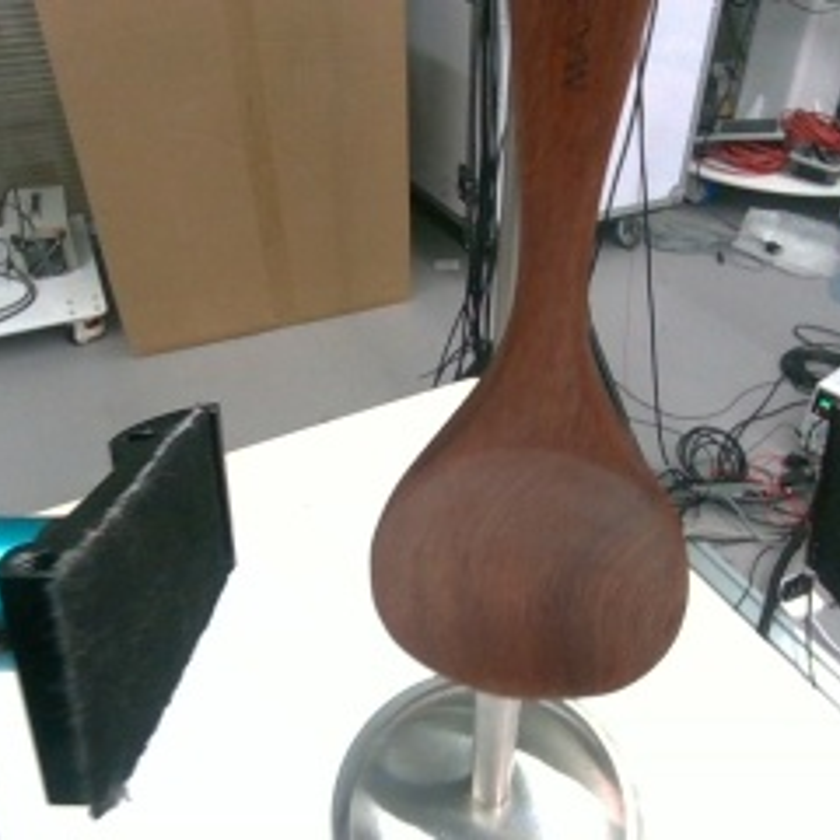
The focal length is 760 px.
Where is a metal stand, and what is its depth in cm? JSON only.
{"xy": [442, 778], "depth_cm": 36.7}
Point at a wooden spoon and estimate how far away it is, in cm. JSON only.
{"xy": [530, 568], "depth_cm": 16.3}
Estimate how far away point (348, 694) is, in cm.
41.1
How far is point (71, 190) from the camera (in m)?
2.220
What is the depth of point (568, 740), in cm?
38.2
